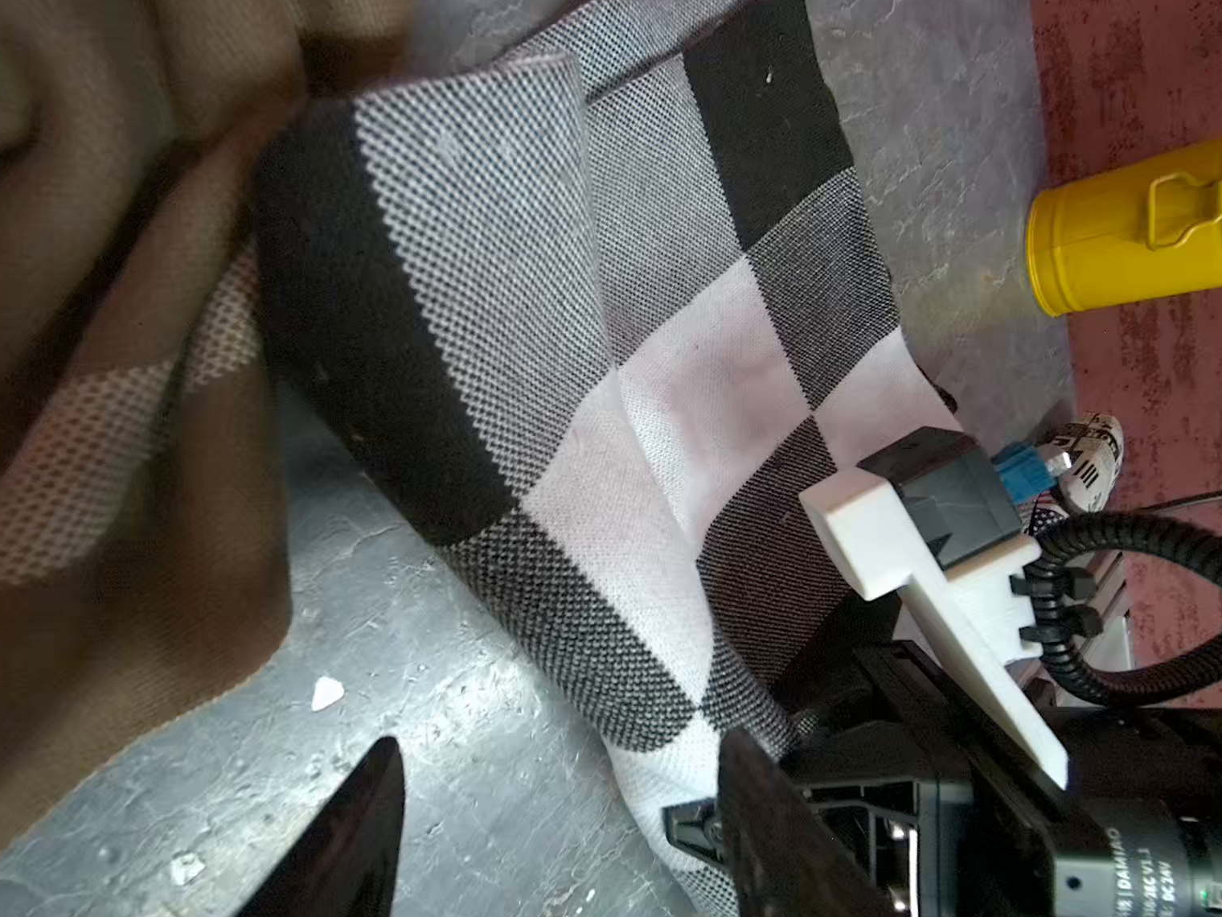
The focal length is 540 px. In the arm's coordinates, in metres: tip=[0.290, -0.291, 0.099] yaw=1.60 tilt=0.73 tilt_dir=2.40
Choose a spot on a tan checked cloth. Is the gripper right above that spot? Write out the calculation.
Tan checked cloth: pixel (40, 503)
Spot straight below the gripper: (420, 633)
Error right in the picture ≈ -0.081 m
Error up in the picture ≈ 0.041 m
Picture right, in the arm's axes = (cos(yaw), sin(yaw)) = (cos(1.60), sin(1.60)) = (-0.029, 1.000)
Picture up, in the arm's axes = (-sin(yaw), cos(yaw)) = (-1.000, -0.029)
Move = error right × picture right + error up × picture up = -0.081 × (-0.029, 1.000) + 0.041 × (-1.000, -0.029) = (-0.039, -0.082) m
New position = tip + move = (0.290, -0.291) + (-0.039, -0.082) = (0.251, -0.373) m
Distance to move = √((-0.039)² + (-0.082)²) = 0.091 m
Lined up (within 0.02 m)? 0.091 ≥ 0.02, so no
